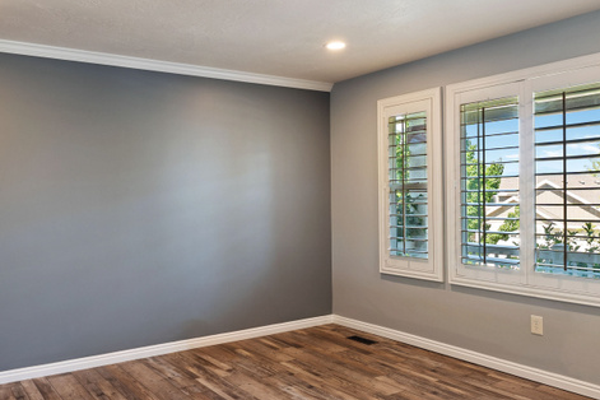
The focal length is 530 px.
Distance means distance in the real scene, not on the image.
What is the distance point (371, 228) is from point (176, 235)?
180 cm

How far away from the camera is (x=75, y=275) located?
3.81 metres

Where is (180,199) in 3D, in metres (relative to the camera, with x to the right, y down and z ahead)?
(-1.04, 0.00, 4.39)

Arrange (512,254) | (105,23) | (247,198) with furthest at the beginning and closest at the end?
(247,198), (512,254), (105,23)

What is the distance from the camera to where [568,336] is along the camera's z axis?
369cm

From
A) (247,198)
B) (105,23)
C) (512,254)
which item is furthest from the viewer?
(247,198)

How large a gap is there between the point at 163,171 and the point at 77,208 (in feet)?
2.55

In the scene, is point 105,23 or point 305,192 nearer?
point 105,23

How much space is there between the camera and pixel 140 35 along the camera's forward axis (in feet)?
11.5

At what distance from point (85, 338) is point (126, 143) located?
1.55m

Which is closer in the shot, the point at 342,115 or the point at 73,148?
the point at 73,148

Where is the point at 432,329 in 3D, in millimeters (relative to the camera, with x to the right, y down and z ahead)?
(1042, 1067, 4486)

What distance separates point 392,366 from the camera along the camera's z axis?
409 centimetres

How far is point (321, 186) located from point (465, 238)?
63.2 inches

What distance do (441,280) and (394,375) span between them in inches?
35.9

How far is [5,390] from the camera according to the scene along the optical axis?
10.9ft

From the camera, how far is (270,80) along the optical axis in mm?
4951

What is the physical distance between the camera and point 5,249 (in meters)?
3.49

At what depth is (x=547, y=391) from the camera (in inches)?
144

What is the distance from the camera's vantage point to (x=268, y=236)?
4962 mm

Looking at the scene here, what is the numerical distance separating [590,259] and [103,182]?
3391 millimetres

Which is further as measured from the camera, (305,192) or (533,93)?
(305,192)

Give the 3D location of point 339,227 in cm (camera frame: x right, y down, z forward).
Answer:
(35, 28, 534)
